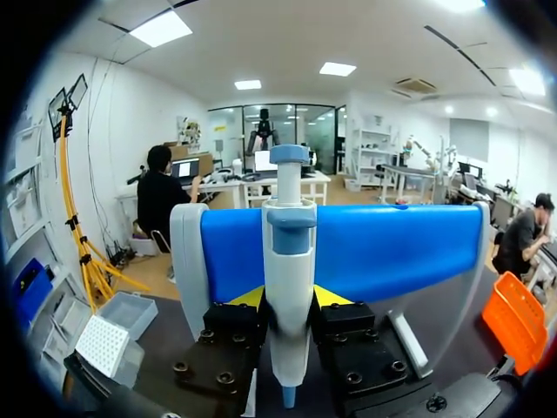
### Range to the pipette @ (287, 236), in metres? Tell me briefly.
Close to 0.07 m.

### As seen in the photo, which lies farther from the camera: the spot at pixel (265, 100) or the blue stand @ (392, 252)? Answer in a sentence.
That's the spot at pixel (265, 100).

### Given the spot at pixel (338, 119) and the spot at pixel (382, 244), return the one closer to the camera. Tell me briefly.
Going with the spot at pixel (382, 244).

### Taking 0.057 m as the threshold, is the spot at pixel (425, 280) beyond it from the camera? True or false?
true

### How much further from the lens than the spot at pixel (258, 145) is the spot at pixel (371, 109), in metres? Answer in a sentence.
It's 0.96 m deeper.

### Estimate depth: the spot at pixel (325, 103). In metres, please. Tell me briefly.
Roughly 4.79 m.

